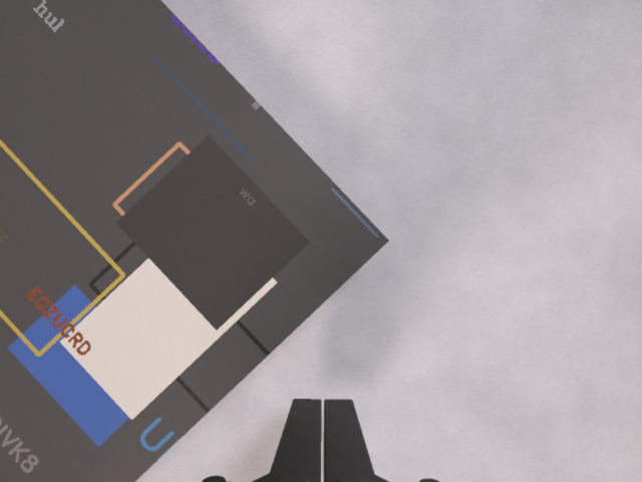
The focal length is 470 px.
How should the jaws travel relative to themselves to get to the surface at (603, 86)? Answer in mm. Reply in plain English. 99 millimetres to the right, 112 millimetres up and 22 millimetres forward to reach the surface at (603, 86).
How far am I from the surface at (301, 349), measured at the fingertips? Answer in mm. Answer in a sentence. That's about 29 millimetres.
Along the approach direction, how far is the surface at (521, 416) past the fingertips? Answer in mm. Tell me briefly. Estimated 19 millimetres.
